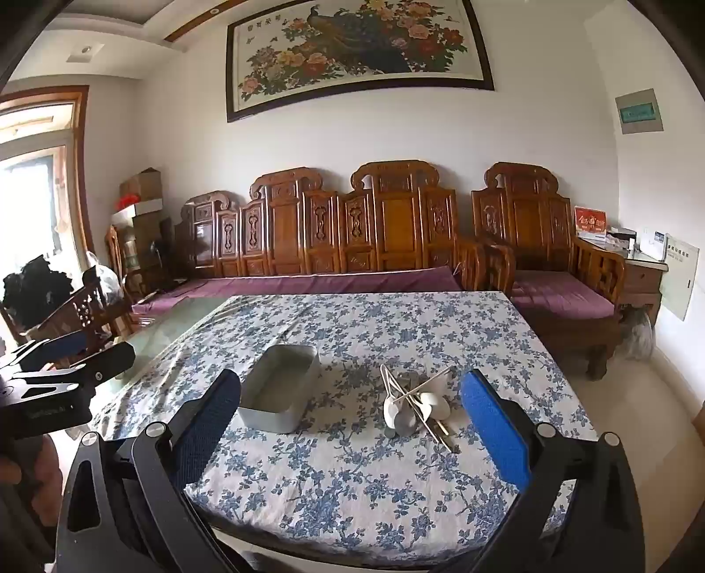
Q1. Work out whether the spot at pixel (401,158) or the spot at pixel (219,203) is the more distant one.
A1. spot at pixel (219,203)

Q2. Tell me the distance from the viewpoint to the spot at pixel (272,113). Report lengths in m. Number only.
A2. 1.47

Q3. What's the range from the camera to the spot at pixel (192,310) in m? Number only.
A3. 0.98

Q4. Estimate the true distance between the spot at pixel (192,310) and the spot at pixel (357,161). Report lengths in m. Number only.
A4. 1.24

Q5. Does the spot at pixel (532,196) fall at a range of less than 0.9 metres from the camera? (yes/no)
A5. No.

Q6. Please tell me the depth of the spot at pixel (377,70) as seen from the camera. Report lengths in m. Number only.
A6. 1.23

